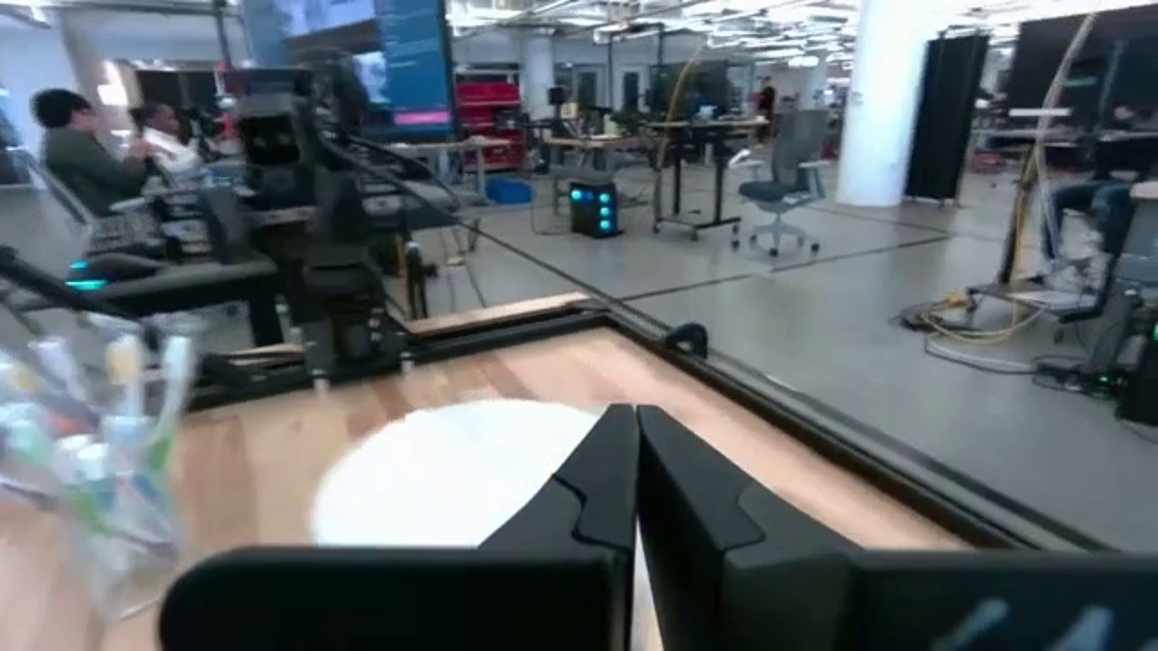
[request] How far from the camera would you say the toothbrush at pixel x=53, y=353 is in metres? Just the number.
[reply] 0.394
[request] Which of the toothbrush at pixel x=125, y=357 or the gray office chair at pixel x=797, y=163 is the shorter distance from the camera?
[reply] toothbrush
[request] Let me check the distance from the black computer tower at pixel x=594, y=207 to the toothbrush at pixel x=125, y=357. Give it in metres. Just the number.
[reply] 5.224
